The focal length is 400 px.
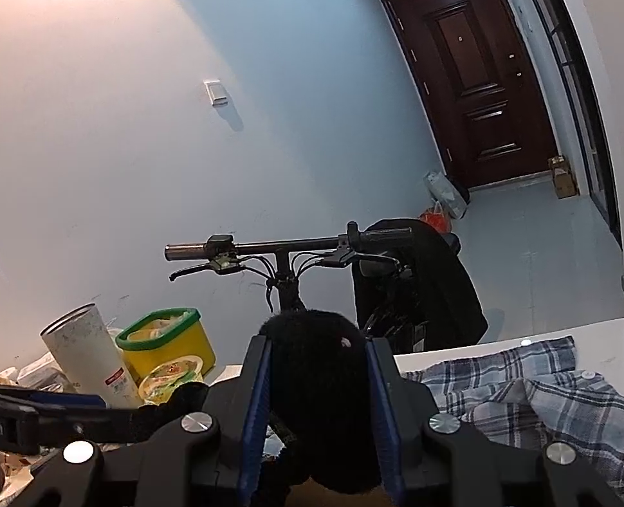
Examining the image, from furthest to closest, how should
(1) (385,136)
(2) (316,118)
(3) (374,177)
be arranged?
(1) (385,136) > (3) (374,177) > (2) (316,118)

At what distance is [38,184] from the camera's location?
29.60 inches

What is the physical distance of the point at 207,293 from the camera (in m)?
1.147

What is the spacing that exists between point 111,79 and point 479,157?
11.550 feet

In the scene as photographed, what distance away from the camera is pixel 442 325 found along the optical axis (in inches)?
43.63

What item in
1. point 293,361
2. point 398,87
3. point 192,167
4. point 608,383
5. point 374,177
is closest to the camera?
point 293,361

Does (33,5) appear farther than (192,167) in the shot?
No

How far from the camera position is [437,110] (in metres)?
3.636

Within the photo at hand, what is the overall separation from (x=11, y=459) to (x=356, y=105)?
7.731 ft

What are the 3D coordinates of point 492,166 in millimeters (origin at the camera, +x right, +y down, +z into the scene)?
(1795, -855, 3585)

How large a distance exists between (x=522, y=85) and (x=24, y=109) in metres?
3.821

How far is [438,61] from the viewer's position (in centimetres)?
342.6

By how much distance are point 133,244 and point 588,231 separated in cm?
241.3

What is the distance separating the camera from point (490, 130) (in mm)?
3463

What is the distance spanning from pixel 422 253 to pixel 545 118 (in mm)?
3106

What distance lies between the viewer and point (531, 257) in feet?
6.788

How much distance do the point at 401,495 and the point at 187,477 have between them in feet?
0.135

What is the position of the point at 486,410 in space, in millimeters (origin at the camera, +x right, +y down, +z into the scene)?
(131, 118, 261)

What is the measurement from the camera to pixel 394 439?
77mm

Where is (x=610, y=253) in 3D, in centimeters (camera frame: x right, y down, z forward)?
(159.4, 0.6, 167.2)

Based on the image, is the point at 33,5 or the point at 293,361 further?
the point at 33,5

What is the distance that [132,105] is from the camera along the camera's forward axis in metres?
1.000

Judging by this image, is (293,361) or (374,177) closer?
(293,361)
